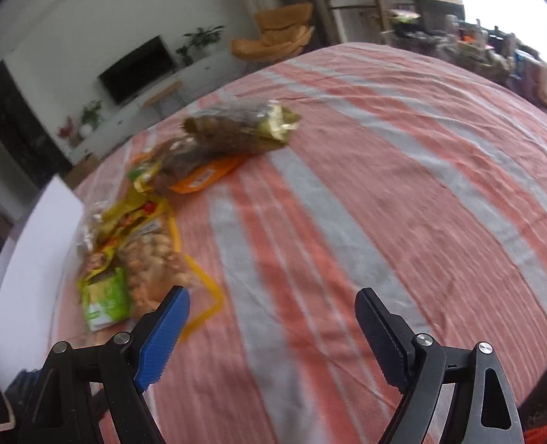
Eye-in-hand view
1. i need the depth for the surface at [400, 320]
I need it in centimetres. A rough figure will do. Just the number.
8
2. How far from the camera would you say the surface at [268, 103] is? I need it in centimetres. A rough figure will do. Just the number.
25
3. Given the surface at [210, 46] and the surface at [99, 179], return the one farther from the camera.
surface at [210, 46]
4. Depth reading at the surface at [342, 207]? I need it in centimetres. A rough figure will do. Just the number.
18
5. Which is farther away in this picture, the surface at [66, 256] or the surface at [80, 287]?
surface at [66, 256]
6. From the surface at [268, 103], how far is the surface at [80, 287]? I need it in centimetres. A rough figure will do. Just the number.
31
